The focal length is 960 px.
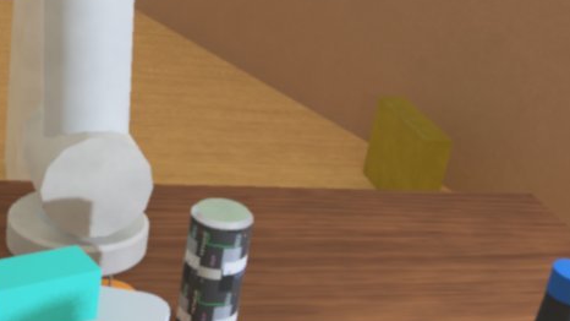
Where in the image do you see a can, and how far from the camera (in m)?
(212, 276), 0.817 m

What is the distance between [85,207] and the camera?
3.014ft

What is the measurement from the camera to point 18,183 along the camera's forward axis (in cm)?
110.6

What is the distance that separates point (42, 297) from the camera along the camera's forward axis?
67.9cm

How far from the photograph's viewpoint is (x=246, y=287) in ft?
3.20

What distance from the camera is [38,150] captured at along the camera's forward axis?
3.030ft

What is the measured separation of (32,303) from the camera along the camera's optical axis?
2.218ft

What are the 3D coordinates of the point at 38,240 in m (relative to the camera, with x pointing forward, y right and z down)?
(0.927, -0.234, 0.077)

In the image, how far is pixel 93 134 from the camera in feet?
2.96

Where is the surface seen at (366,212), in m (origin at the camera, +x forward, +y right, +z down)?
(1.191, 0.101, 0.065)

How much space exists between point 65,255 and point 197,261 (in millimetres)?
137

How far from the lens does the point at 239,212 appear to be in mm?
824

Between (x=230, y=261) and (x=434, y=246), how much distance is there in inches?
15.35
